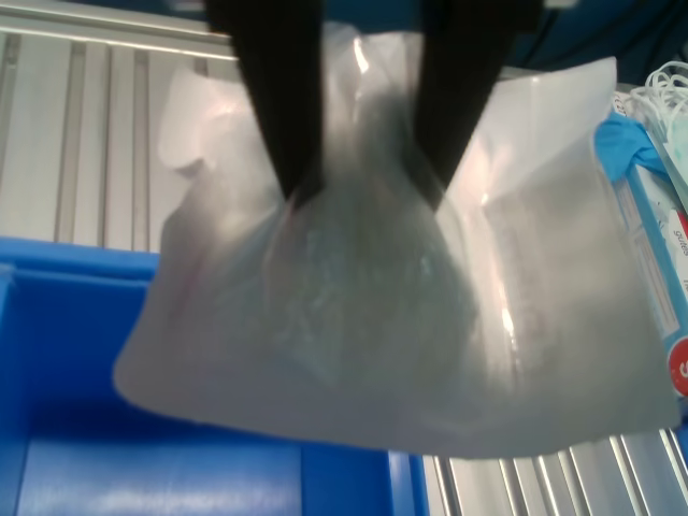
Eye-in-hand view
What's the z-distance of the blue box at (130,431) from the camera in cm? 31.7 cm.
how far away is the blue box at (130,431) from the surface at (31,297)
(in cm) 11.3 cm.
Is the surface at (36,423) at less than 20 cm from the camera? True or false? False.
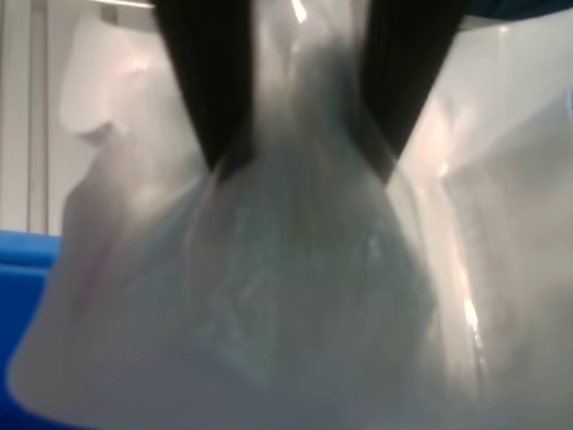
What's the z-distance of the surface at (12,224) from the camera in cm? 37.1 cm.
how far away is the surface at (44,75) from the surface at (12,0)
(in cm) 5.6 cm.
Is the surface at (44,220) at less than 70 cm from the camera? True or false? True.
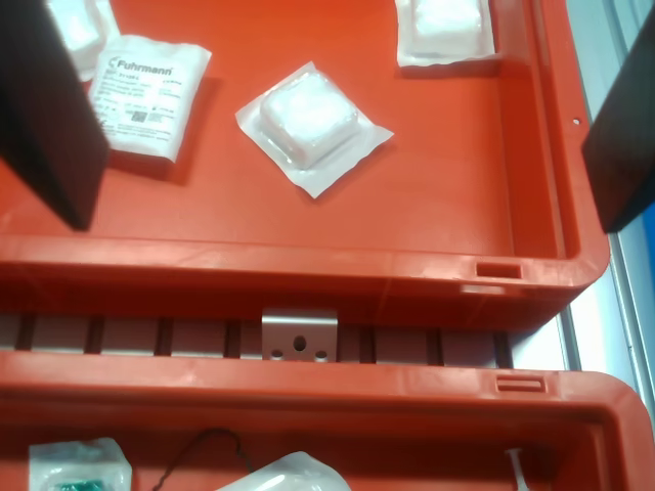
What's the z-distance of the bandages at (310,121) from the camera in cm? 40.0 cm.
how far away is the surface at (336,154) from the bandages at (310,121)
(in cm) 2.8 cm.
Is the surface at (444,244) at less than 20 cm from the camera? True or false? False.
